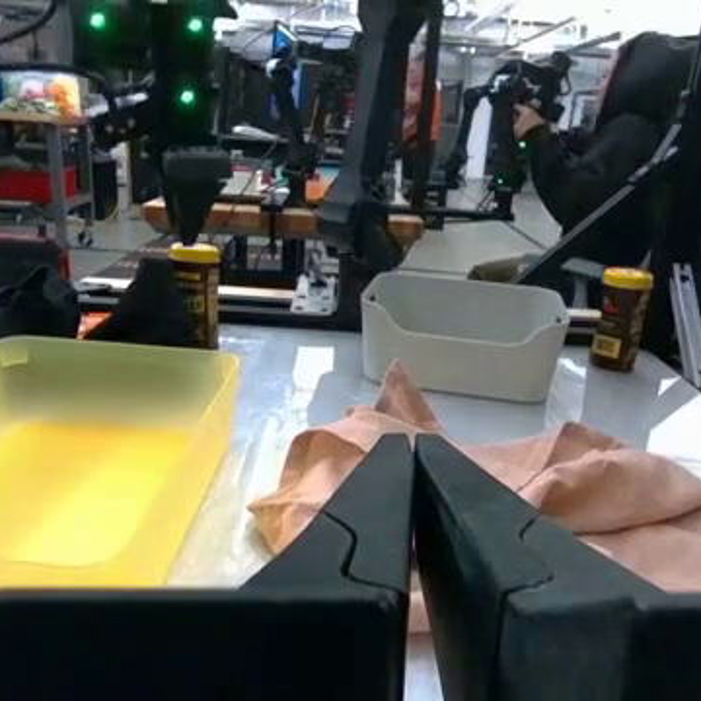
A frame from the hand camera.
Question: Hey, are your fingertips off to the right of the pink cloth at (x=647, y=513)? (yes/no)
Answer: No

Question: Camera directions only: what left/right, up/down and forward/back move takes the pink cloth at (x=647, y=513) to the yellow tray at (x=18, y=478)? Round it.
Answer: 0.42 metres left, then 0.02 metres up, then 0.01 metres forward

